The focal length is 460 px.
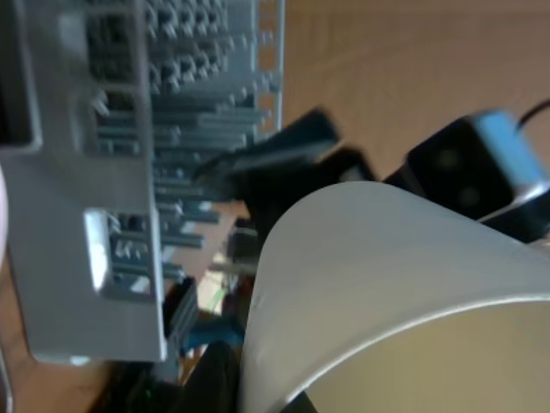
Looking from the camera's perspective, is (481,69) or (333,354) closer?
(333,354)

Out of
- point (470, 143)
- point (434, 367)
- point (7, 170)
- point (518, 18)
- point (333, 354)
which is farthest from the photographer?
point (518, 18)

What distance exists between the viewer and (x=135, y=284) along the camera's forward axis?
28.6 centimetres

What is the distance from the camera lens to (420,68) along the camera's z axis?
2.660 ft

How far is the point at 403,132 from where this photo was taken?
0.856 m

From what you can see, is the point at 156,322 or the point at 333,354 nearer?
the point at 333,354

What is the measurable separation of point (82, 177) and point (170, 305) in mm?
352

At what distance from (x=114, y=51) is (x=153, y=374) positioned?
0.352m

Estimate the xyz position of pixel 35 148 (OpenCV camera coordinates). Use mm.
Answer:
(-138, -34, 251)

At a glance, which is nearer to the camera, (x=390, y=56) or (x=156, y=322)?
(x=156, y=322)

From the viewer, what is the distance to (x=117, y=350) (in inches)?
11.84

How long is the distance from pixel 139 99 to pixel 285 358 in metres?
0.202

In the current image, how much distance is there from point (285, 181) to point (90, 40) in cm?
12.8

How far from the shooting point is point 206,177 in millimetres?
203

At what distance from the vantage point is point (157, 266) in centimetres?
27.4

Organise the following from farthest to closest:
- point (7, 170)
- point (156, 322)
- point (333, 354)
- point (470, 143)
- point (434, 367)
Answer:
point (156, 322)
point (7, 170)
point (470, 143)
point (434, 367)
point (333, 354)

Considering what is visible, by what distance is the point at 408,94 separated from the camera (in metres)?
0.830

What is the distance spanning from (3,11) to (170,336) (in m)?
0.395

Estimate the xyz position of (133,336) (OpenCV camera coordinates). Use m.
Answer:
(-0.093, 0.086, 0.294)

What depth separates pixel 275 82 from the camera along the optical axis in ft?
2.360

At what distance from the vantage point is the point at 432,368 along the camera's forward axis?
0.116m

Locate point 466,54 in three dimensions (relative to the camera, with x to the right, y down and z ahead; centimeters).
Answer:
(32.3, -25.9, 79.7)

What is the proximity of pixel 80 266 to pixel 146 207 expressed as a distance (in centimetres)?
6.5
